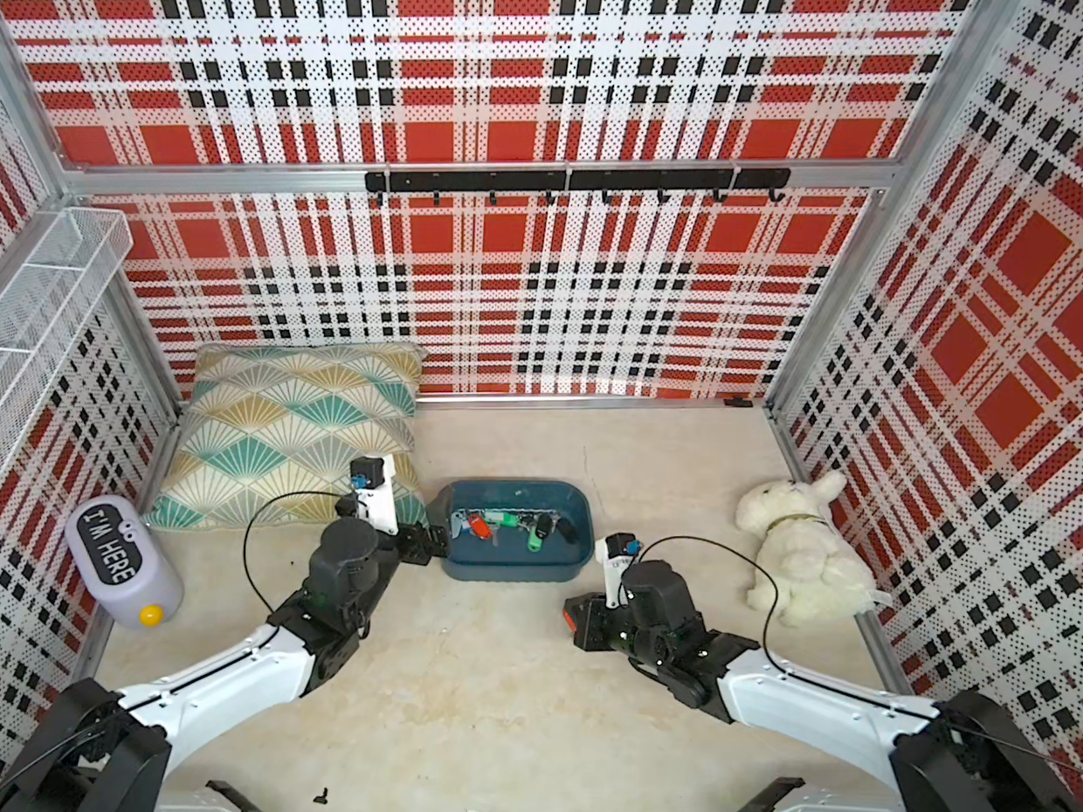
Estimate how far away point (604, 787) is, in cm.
80.6
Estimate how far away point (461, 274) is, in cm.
108.1
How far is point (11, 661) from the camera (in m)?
0.825
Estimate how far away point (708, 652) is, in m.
0.657
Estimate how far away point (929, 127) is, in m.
0.852
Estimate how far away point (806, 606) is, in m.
0.918
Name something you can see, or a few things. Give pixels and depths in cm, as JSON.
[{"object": "black hook rail", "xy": [719, 181], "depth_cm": 93.4}]
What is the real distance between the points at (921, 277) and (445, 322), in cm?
72.3
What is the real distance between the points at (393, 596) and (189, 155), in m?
0.702
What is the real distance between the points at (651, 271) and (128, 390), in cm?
93.8
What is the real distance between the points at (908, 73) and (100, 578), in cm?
126.4
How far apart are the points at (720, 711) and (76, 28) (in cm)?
107.5
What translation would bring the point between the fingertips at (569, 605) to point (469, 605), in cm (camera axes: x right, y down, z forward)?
-13.8, 1.7, 7.6
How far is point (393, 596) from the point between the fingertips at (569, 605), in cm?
26.6
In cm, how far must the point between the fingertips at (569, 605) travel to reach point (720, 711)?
28.7
